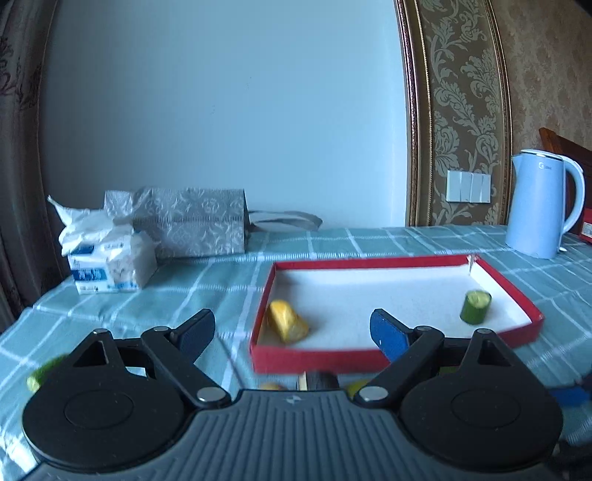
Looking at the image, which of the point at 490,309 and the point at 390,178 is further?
the point at 390,178

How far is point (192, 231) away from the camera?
1.588 feet

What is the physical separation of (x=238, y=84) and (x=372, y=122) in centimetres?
39.2

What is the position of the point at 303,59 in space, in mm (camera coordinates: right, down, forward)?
(29, -527, 650)

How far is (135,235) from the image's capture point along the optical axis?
38.3 cm

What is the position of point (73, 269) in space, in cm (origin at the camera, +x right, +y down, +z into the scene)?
(-35.3, 3.7, 34.1)

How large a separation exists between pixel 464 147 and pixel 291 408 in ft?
2.77

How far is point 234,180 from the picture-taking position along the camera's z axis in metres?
0.76

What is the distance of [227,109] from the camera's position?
69.4cm

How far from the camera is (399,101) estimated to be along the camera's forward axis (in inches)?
25.65

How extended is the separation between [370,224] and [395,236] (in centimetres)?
22.1

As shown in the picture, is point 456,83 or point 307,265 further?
point 456,83

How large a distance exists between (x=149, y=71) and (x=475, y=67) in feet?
3.27

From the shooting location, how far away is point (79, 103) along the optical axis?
2.098 feet

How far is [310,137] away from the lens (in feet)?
2.37

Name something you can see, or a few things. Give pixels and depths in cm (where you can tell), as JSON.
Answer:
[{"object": "pale blue kettle", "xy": [538, 203]}, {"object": "silver patterned bag", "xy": [192, 227], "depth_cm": 48.5}, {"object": "tissue pack", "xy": [111, 265], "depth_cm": 34.7}, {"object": "green cut cylinder", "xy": [475, 306], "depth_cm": 25.4}, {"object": "red tray", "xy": [513, 287], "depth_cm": 27.0}]

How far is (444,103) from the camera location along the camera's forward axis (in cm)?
61.4

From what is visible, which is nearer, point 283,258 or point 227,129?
point 283,258
